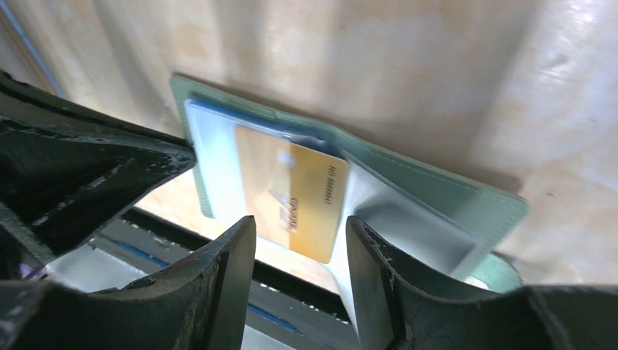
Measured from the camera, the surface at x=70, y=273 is 26.7in away.
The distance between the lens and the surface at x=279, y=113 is 5.3in.
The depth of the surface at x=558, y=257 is 5.0in.
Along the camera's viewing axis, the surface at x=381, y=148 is 5.0in out.
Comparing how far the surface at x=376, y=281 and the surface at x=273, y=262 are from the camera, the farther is the surface at x=273, y=262.
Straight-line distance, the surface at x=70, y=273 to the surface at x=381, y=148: 31.9in.
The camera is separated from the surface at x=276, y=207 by 6.7in.
